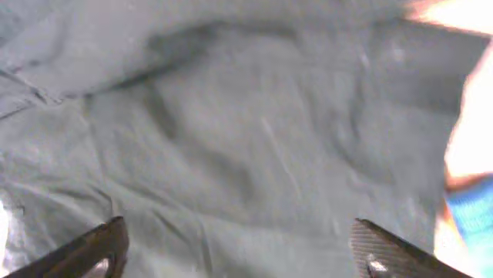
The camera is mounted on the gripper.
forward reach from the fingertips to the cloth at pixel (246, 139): 10.4 cm
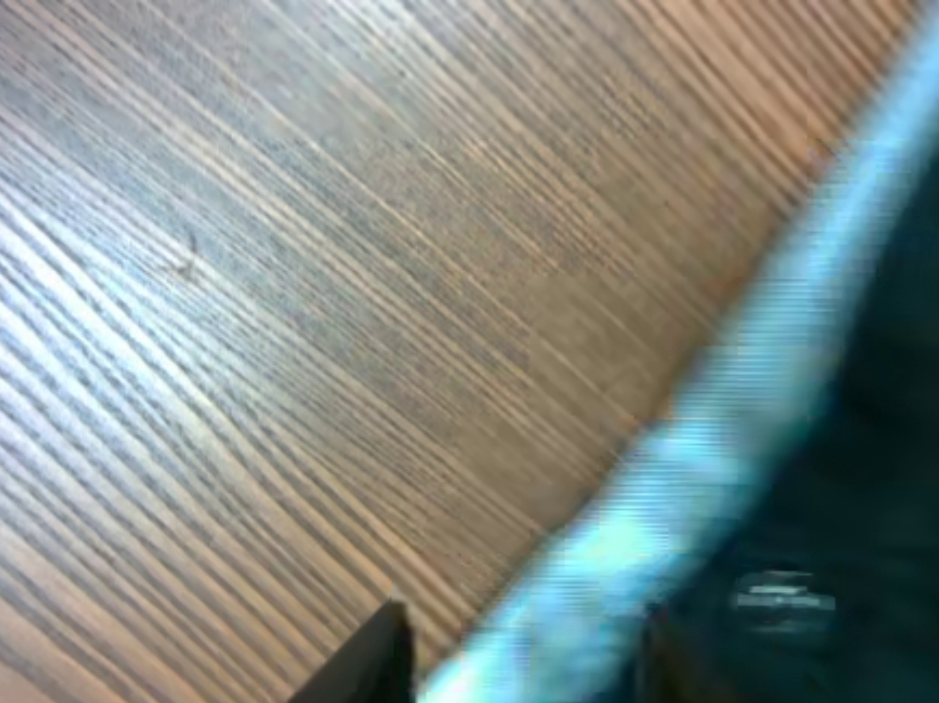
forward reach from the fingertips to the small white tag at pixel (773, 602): 6.3 cm
